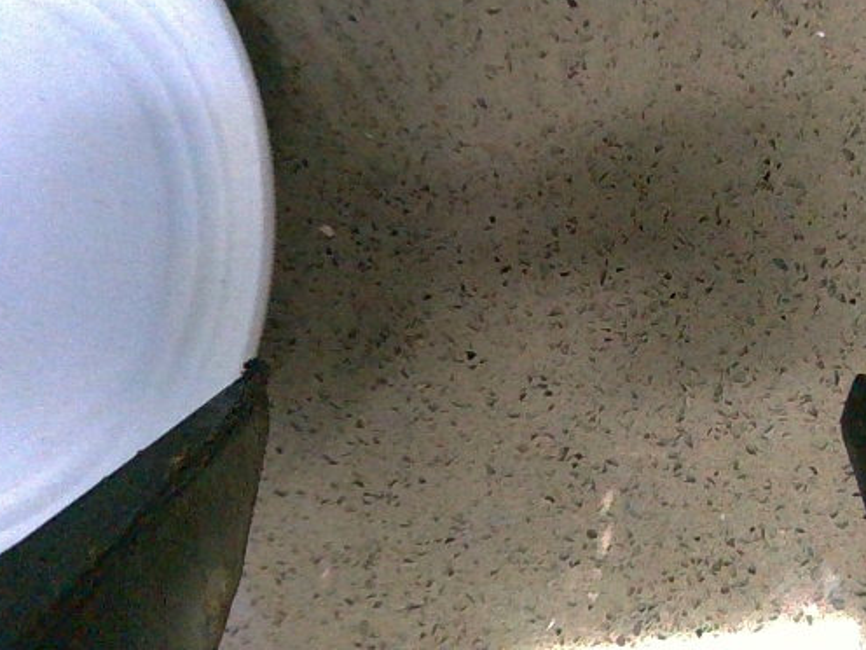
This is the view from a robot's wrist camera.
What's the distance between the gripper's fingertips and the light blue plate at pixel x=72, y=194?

14.0 centimetres.

